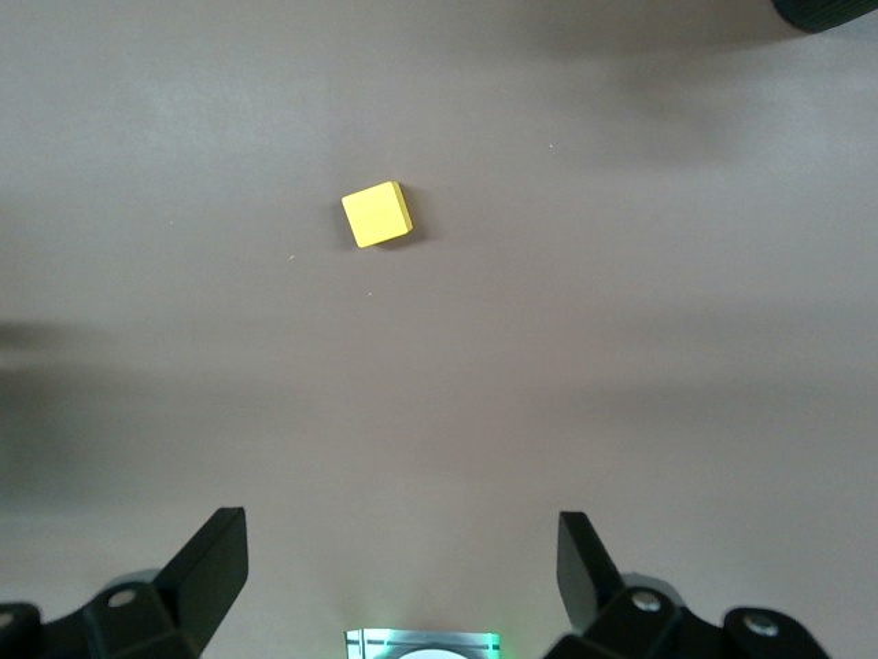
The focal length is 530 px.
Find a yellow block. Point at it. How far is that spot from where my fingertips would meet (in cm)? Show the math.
Where the fingertips would meet: at (407, 525), depth ≈ 16.4 cm
Yellow block: at (376, 209), depth ≈ 49.2 cm
Forward = object depth − fingertip depth = 49.2 − 16.4 = 32.8 cm
Right of the fingertips ≈ -5.0 cm
Down from the fingertips ≈ -17.3 cm
Distance = √(forward² + right² + down²) = √(32.8² + (-5.0)² + (-17.3)²) = 37.4 cm
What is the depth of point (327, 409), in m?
0.595
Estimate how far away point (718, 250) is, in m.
0.527
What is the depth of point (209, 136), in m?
0.526
